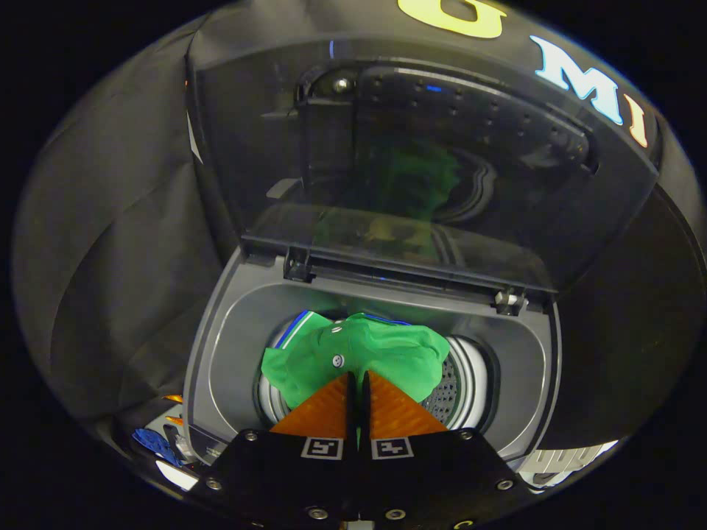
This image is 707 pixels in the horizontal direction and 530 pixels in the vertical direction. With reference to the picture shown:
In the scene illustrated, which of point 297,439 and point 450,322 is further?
point 450,322

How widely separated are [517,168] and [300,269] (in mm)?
212

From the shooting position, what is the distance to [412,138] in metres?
0.121

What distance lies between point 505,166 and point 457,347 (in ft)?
0.756

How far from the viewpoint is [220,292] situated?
228 millimetres

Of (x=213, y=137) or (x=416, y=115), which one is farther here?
(x=213, y=137)

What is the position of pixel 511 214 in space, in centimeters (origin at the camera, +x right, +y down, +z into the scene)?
(11.6, -4.4, 14.7)

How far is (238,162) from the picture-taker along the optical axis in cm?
15.9

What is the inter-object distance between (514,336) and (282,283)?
0.262 metres

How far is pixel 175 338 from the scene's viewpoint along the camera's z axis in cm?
57.9

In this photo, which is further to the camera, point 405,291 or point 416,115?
point 405,291

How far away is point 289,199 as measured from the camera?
0.186m

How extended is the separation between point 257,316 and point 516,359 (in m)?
0.298

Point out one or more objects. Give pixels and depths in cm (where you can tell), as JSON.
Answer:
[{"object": "green garment", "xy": [359, 352]}, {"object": "lid", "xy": [403, 154], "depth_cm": 13.4}, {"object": "washing machine", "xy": [219, 347], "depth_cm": 19.1}]

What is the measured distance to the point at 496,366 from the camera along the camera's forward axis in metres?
0.228

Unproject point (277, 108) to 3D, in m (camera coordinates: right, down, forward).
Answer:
(-0.050, -0.115, 0.117)

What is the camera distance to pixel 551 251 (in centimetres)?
16.2

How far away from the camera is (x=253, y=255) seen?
260 millimetres
